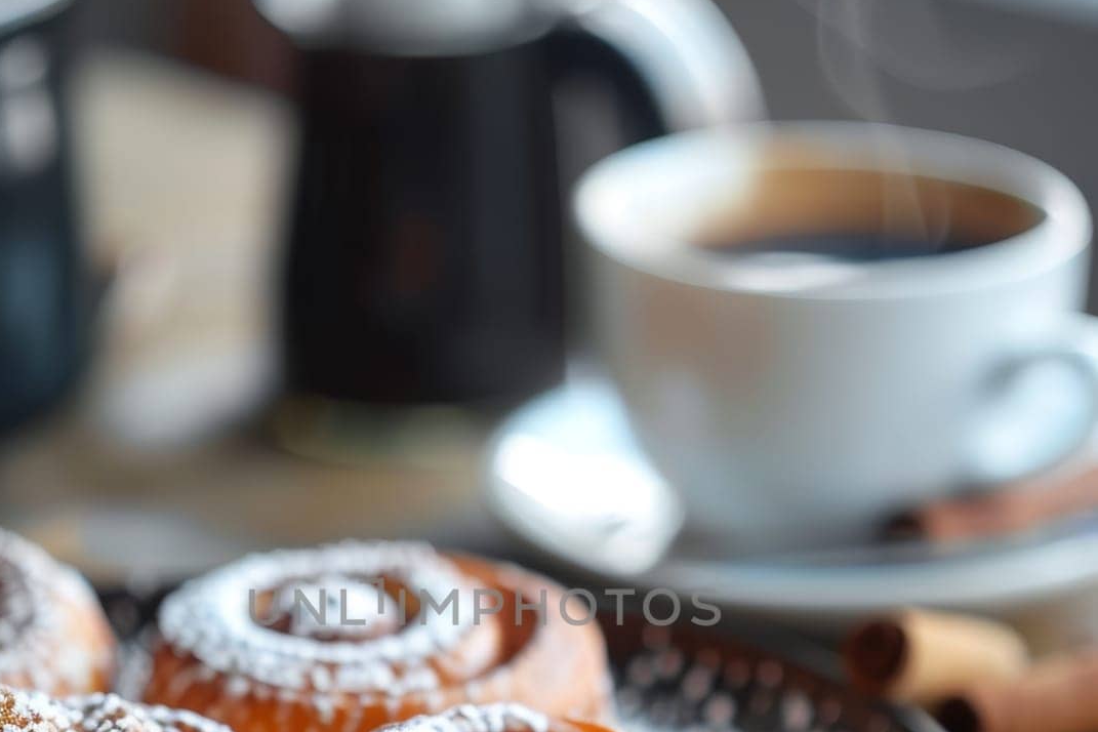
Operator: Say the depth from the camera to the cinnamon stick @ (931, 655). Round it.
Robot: around 26 in
